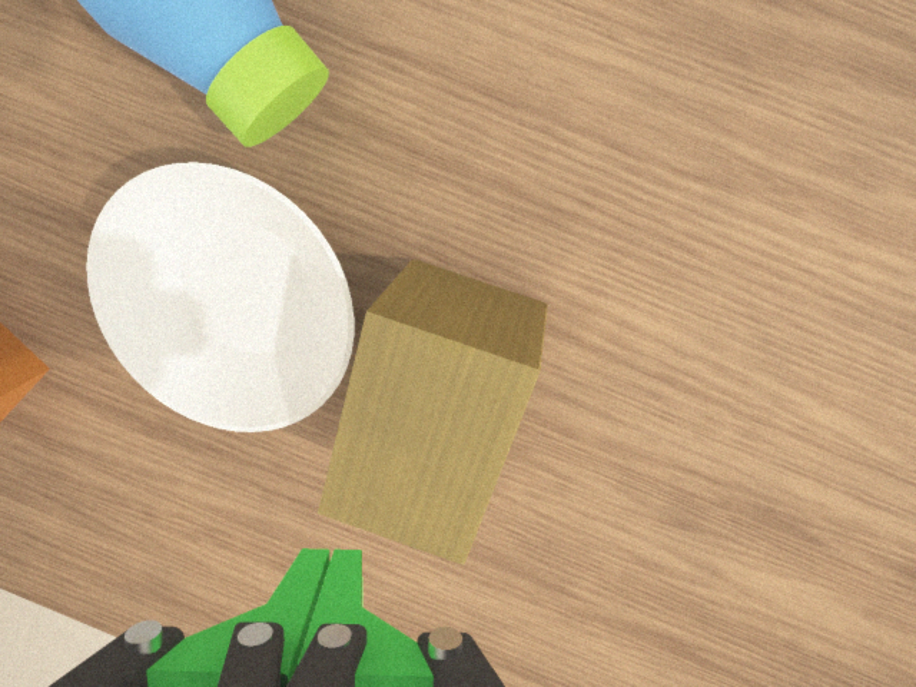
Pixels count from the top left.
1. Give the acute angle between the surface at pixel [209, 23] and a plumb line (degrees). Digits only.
65
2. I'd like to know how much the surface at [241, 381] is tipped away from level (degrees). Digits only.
44
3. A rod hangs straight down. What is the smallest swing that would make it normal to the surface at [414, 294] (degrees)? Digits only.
90
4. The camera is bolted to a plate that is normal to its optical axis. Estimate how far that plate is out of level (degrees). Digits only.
25
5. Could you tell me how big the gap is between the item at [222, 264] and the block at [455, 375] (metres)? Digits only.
0.007
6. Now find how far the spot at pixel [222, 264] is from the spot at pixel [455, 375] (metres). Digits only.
0.096
